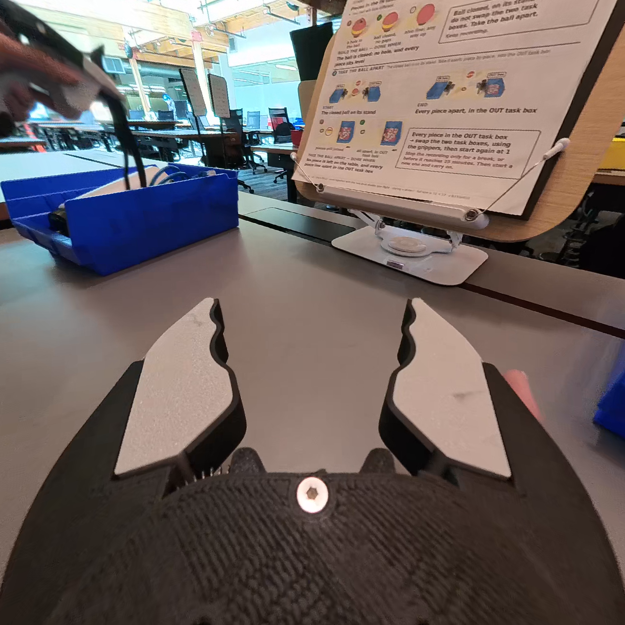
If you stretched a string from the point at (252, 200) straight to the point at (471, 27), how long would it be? About 562 millimetres, straight-line.
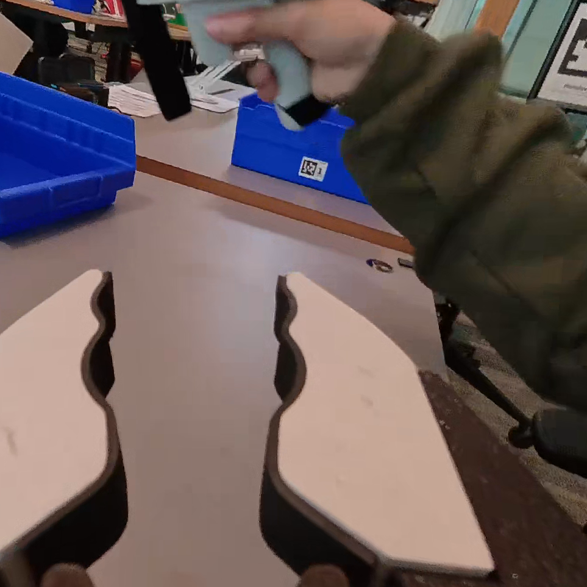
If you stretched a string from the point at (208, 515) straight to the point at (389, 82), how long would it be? About 297 millimetres, straight-line.
